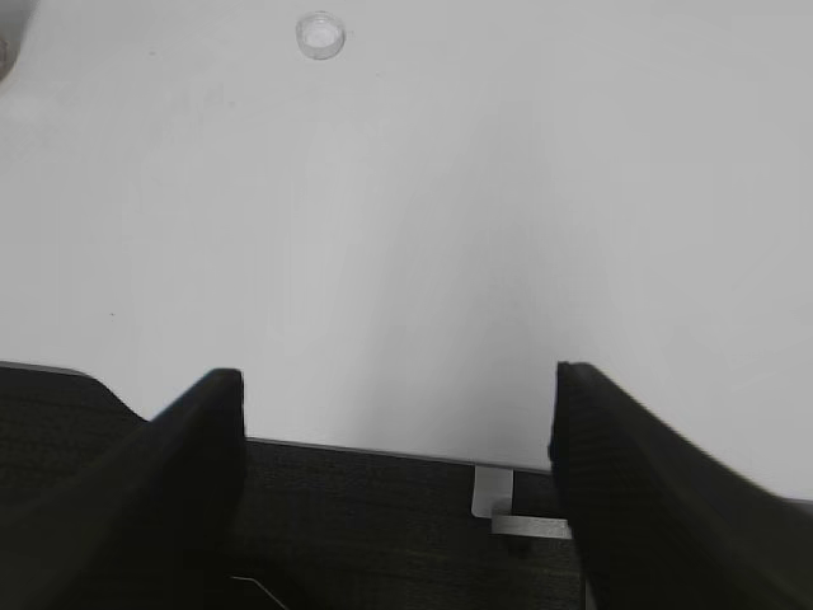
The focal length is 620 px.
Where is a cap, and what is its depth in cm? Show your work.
Position in the image: (320, 33)
Opposite edges: (296, 36), (344, 36)
Size in the image = 344 - 296 = 48 px
Actual size ≈ 3.1 cm
Depth = focal length · actual size / size in the image = 620 · 3.1 / 48 = 40.0 cm
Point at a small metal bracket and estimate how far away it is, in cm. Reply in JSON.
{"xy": [496, 497], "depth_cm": 94.7}
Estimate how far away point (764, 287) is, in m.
0.35
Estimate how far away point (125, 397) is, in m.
0.32
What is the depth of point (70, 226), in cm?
35.5
